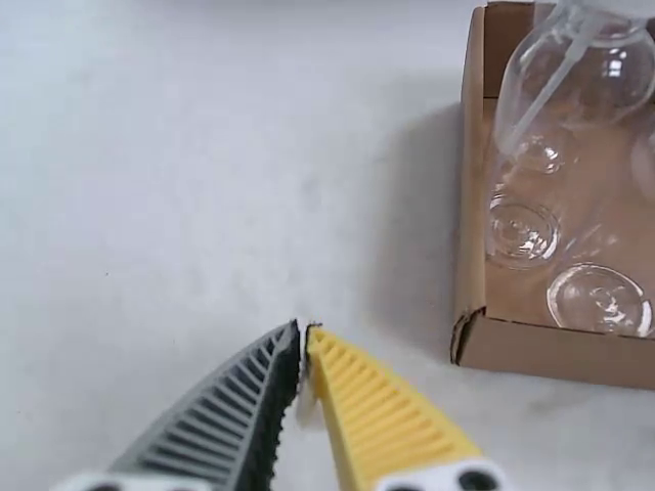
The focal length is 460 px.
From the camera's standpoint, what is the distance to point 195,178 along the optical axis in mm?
248

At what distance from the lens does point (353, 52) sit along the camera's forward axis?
280mm

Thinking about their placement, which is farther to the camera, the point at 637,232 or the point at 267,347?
the point at 637,232

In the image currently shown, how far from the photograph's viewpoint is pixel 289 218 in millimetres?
225

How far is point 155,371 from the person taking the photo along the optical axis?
19.6cm

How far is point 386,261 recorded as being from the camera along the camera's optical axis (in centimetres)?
20.6

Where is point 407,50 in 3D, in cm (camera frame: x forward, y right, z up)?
(27.4, 4.7, 11.6)

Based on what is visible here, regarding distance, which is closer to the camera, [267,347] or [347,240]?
[267,347]

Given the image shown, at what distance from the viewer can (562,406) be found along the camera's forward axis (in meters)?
0.167

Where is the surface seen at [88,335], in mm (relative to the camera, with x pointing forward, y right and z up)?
(209, -108, -39)

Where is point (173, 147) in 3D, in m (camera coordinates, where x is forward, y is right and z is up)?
(0.262, -0.088, 0.056)

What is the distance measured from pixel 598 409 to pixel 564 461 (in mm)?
23

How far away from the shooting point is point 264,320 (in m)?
0.200

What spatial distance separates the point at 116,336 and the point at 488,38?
0.222 m

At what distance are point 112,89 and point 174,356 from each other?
0.627 ft

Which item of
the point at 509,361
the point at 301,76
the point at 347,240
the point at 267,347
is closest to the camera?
the point at 267,347

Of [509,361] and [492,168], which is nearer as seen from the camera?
[509,361]

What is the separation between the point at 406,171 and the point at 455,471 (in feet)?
0.560

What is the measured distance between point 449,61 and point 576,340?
0.179 metres

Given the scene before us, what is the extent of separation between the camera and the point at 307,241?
0.713 ft

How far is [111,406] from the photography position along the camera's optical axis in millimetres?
191

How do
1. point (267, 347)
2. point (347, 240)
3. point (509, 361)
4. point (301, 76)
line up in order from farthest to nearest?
1. point (301, 76)
2. point (347, 240)
3. point (509, 361)
4. point (267, 347)

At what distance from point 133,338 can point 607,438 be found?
19.0 centimetres
